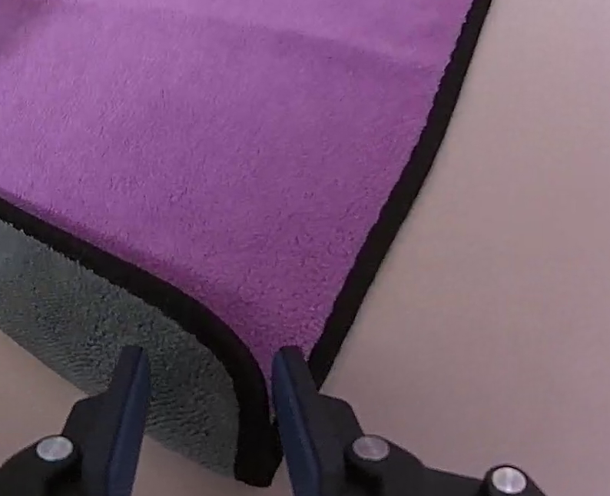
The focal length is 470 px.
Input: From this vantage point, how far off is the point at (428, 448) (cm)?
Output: 12.9 centimetres
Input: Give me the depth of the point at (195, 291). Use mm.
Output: 148 millimetres
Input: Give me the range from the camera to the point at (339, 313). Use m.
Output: 0.141 metres
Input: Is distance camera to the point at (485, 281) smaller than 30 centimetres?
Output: yes
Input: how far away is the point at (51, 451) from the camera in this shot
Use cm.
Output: 6.6 centimetres
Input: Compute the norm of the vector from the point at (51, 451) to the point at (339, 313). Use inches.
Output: 3.6 inches
